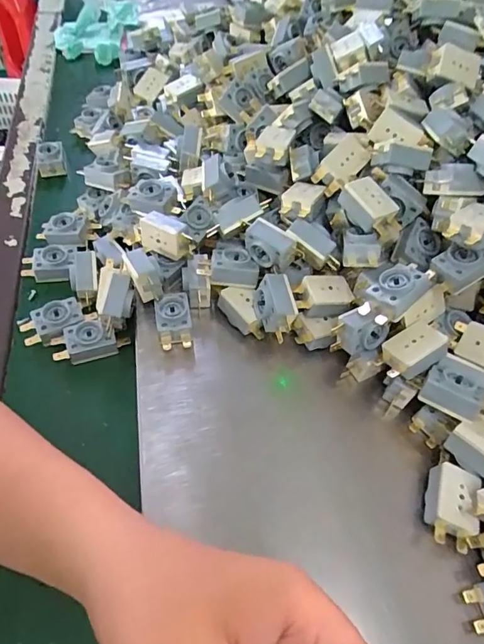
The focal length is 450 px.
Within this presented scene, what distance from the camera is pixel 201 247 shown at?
0.38 metres

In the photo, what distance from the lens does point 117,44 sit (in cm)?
64.3

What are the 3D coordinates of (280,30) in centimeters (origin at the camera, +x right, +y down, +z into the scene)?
(4.2, -31.9, 49.4)

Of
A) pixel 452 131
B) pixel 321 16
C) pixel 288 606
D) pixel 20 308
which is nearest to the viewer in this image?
pixel 288 606

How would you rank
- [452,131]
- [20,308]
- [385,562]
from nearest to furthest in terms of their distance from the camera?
[385,562], [452,131], [20,308]

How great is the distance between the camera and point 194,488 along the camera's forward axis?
28.6 centimetres

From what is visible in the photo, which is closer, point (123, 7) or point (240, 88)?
point (240, 88)

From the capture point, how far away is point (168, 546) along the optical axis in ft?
0.65

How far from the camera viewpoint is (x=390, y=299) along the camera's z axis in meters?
0.30

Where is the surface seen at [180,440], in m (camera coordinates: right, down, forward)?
(-0.042, 0.080, 0.304)

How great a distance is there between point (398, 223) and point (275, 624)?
0.29 metres

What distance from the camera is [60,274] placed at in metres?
0.40

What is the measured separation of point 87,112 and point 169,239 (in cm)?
27.9

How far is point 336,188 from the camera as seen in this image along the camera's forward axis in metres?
0.36

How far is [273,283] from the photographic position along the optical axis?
0.33 meters

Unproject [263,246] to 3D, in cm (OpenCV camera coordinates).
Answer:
(1.6, -5.7, 34.3)

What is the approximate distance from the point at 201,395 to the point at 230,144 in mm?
245

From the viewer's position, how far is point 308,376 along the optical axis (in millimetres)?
362

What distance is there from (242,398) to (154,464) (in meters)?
0.08

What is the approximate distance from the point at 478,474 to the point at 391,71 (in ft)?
1.11

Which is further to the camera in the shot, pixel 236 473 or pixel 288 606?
pixel 236 473

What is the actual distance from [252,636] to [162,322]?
0.691ft
